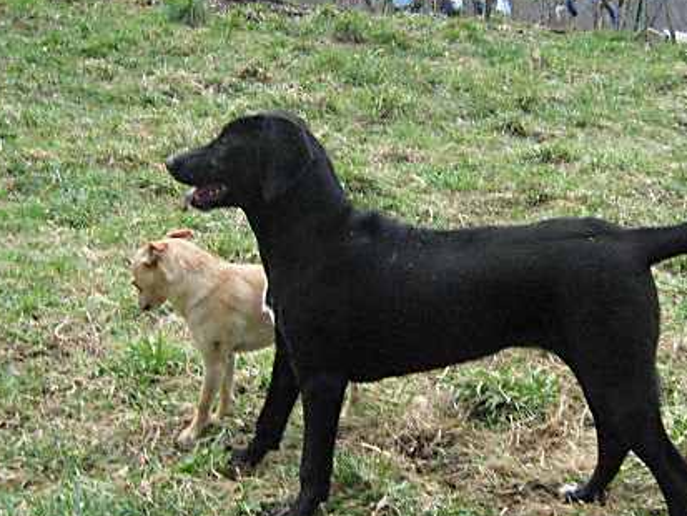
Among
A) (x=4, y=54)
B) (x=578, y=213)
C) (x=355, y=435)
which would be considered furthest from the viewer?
(x=4, y=54)

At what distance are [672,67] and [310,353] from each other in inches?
440

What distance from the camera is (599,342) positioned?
3202 mm

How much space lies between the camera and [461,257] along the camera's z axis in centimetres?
339

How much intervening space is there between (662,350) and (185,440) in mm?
2614

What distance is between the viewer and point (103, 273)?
6103 millimetres

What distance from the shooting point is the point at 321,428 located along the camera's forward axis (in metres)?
3.56

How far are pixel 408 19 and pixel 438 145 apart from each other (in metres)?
5.23

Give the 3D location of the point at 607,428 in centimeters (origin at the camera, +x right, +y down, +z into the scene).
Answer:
(99, 64, 362)

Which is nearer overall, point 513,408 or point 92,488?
point 92,488

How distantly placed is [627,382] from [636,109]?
8.76m

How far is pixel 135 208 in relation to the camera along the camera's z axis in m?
7.56

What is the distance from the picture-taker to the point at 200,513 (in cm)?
359

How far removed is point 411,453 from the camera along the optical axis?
167 inches

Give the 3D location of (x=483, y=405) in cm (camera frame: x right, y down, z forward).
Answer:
(66, 69, 455)

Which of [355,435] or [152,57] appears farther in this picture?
[152,57]

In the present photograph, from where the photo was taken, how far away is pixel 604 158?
915 cm

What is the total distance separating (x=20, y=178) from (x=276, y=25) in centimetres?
604

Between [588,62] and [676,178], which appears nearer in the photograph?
[676,178]

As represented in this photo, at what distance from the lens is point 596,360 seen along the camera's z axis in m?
3.22

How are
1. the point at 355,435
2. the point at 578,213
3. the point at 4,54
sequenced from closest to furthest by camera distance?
the point at 355,435, the point at 578,213, the point at 4,54

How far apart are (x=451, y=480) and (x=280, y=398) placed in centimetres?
79

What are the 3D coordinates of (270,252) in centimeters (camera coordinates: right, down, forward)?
(-27, -2, 362)
